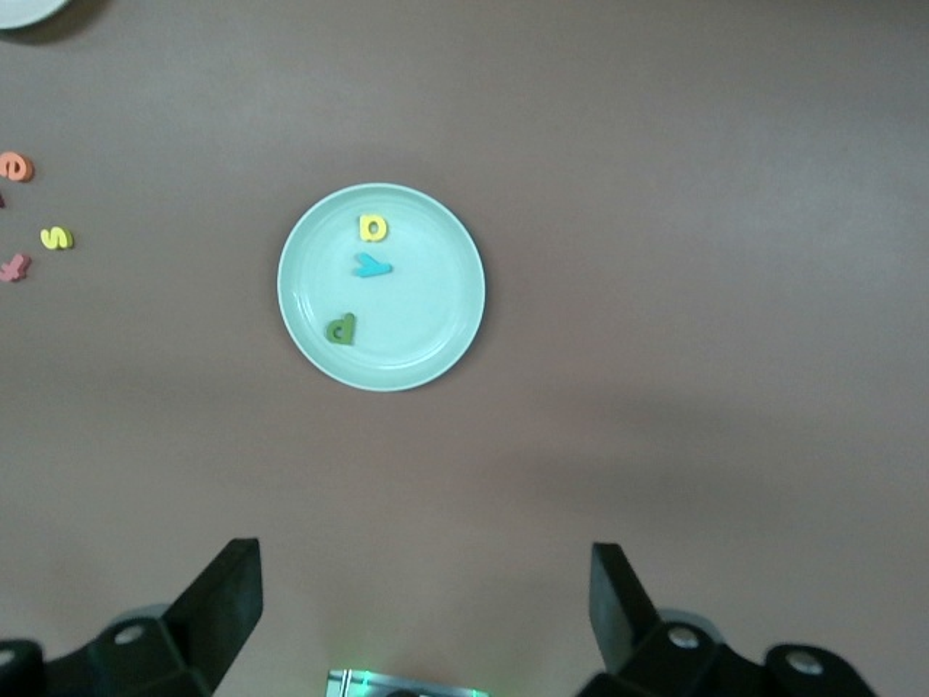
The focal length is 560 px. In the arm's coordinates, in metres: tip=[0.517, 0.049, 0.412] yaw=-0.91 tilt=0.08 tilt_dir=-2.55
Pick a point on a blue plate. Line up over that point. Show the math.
Blue plate: at (382, 304)
Going straight down, the gripper lands at: (455, 332)
Gap right in the image ≈ -0.071 m
Gap up in the image ≈ 0.029 m
Image right, in the arm's axes = (cos(yaw), sin(yaw)) = (cos(-0.91), sin(-0.91)) = (0.614, -0.790)
Image up, in the arm's axes = (-sin(yaw), cos(yaw)) = (0.790, 0.614)
Move = gap right · image right + gap up · image up = -0.071 · (0.614, -0.790) + 0.029 · (0.790, 0.614) = (-0.021, 0.074) m
New position = tip + move = (0.517, 0.049) + (-0.021, 0.074) = (0.496, 0.123) m
Distance to move = √((-0.021)² + 0.074²) = 0.077 m
Lined up to begin with (within 0.02 m)? 0.077 ≥ 0.02, so no
